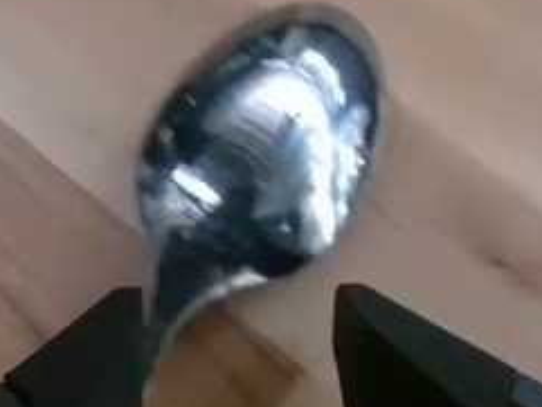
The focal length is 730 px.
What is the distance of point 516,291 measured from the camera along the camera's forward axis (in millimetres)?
122

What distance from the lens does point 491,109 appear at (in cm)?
12.5

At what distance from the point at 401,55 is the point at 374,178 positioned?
0.070 feet

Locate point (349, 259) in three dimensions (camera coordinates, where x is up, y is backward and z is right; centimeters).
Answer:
(-0.9, -12.3, 1.2)

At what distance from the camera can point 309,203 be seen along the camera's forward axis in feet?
0.386

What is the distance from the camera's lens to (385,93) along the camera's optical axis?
0.126m

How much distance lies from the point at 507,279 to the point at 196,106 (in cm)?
5.7

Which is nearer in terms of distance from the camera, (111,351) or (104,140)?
(111,351)

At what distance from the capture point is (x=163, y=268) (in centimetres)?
11.6

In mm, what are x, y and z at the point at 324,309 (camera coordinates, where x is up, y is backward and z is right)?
(-17, -123, 8)

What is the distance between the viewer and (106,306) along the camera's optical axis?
0.305 ft

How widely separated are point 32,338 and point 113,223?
24 mm

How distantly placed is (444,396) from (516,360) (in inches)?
2.07

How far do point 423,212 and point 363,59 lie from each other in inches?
1.06

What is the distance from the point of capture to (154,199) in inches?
4.64

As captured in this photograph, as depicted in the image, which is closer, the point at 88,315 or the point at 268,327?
the point at 88,315

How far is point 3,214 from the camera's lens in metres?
0.125

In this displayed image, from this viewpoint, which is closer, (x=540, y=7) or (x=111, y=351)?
(x=111, y=351)

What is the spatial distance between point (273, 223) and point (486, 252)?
3.5 cm

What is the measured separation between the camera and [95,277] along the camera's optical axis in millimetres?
124

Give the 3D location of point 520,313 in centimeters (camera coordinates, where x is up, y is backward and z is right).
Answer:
(-1.7, -12.2, 3.9)
